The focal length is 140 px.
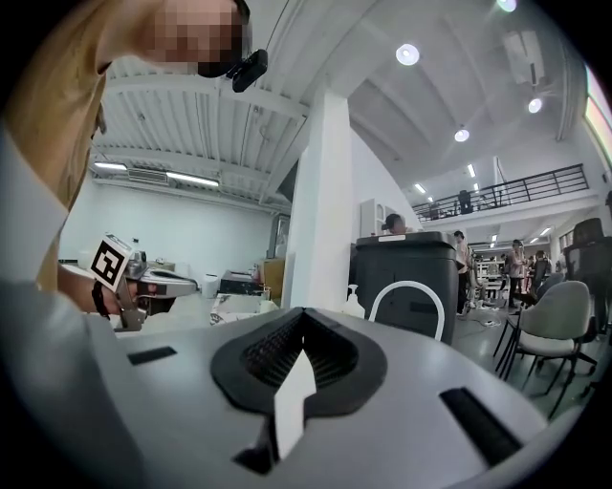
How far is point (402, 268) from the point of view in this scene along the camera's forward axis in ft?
1.928

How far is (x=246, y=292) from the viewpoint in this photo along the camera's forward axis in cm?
156.4

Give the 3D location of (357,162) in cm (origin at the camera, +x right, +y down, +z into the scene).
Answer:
(91.5, -134.9, 227.5)

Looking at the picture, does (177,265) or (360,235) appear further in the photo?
(177,265)

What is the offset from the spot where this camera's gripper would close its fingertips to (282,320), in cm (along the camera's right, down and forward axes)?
(-0.7, 0.0, -2.0)

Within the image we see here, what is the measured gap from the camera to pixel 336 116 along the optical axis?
0.872 metres

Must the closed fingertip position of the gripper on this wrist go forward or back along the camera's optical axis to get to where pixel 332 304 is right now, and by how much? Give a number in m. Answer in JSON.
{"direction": "forward", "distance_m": 0.588}

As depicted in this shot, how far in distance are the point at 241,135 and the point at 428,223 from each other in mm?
5934

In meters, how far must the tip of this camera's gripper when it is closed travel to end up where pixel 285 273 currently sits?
1.620

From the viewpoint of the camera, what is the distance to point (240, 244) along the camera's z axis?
388.0 cm

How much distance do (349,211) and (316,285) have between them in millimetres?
453

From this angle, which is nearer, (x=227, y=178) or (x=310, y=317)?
(x=310, y=317)

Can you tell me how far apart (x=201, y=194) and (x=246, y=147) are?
2.336 m

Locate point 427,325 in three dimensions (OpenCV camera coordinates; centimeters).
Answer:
(51.2, 35.6, 44.1)

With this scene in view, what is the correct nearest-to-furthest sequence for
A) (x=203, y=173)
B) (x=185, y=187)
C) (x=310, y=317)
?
(x=310, y=317) < (x=203, y=173) < (x=185, y=187)

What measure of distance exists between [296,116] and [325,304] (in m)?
1.792

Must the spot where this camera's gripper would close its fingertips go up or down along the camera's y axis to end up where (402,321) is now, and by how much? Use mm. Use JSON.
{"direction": "down", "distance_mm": 314}

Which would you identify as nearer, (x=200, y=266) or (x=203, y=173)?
(x=203, y=173)

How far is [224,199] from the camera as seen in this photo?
3626 mm

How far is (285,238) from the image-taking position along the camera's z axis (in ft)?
8.246

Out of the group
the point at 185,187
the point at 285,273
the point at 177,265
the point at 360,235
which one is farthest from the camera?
the point at 185,187

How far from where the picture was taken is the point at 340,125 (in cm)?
87.9

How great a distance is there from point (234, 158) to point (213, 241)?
233.7cm

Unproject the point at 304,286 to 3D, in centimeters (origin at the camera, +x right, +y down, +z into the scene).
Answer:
(-0.1, 22.9, 69.6)

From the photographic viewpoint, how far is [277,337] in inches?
2.98

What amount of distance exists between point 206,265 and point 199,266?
0.629 ft

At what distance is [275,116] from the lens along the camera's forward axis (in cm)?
151.0
